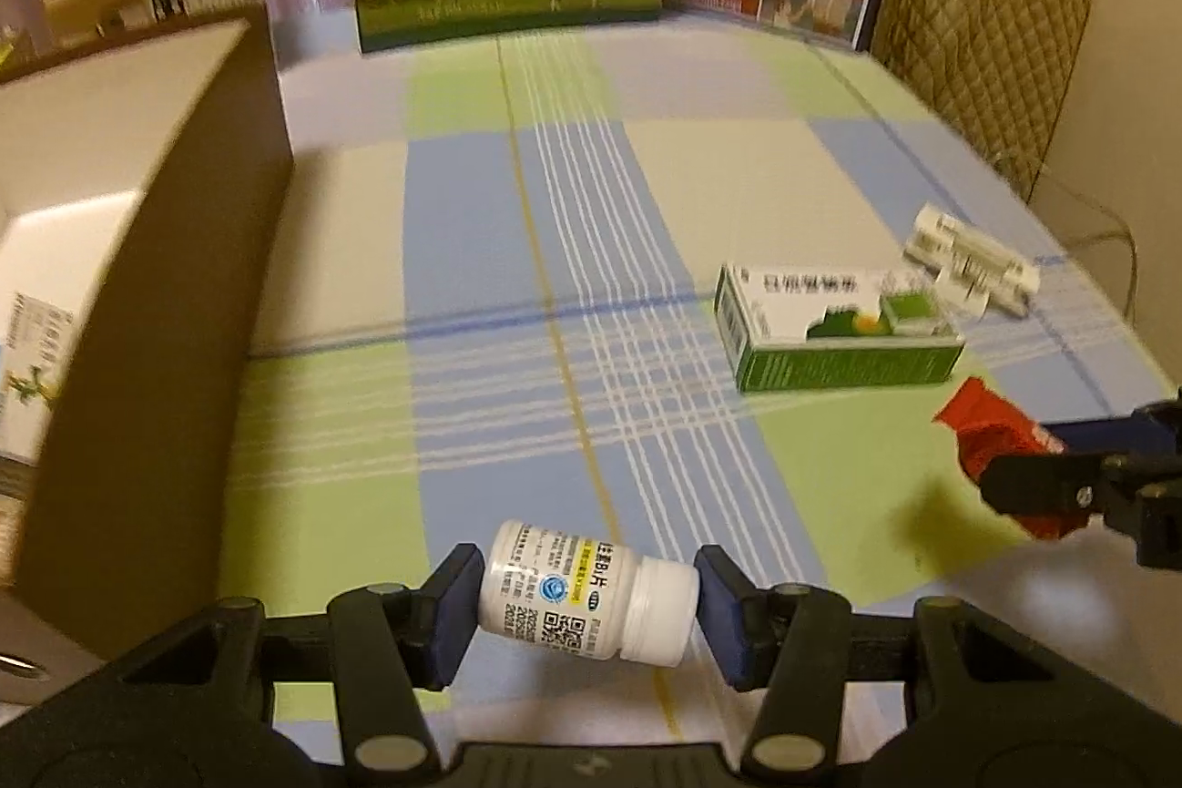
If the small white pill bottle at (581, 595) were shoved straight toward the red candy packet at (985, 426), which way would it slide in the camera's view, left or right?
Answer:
Right
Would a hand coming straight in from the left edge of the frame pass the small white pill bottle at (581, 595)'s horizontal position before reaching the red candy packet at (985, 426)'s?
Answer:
Yes
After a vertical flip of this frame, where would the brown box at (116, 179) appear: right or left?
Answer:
Left
